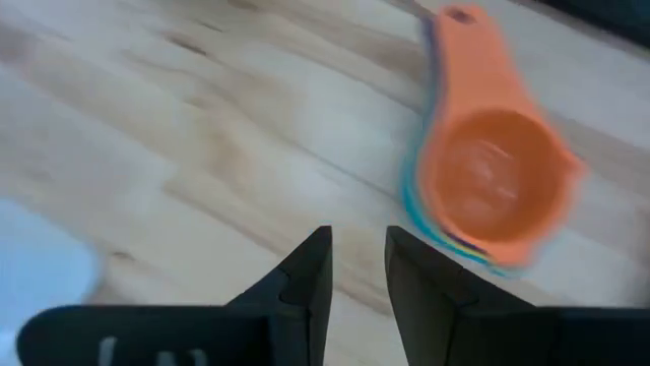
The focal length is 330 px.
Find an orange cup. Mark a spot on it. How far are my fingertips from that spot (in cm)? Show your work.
Where the fingertips would meet: pixel (359, 240), depth ≈ 10.9 cm
Orange cup: pixel (500, 169), depth ≈ 16.4 cm
Ahead = object depth - fingertip depth = 16.4 - 10.9 = 5.5 cm
Right of the fingertips ≈ 7.7 cm
Down from the fingertips ≈ -2.6 cm
Straight-line distance = sqrt(ahead^2 + right^2 + down^2) = sqrt(5.5^2 + 7.7^2 + (-2.6)^2) = 9.8 cm
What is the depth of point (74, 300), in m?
0.22
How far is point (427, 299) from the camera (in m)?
0.07
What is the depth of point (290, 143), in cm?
22.7
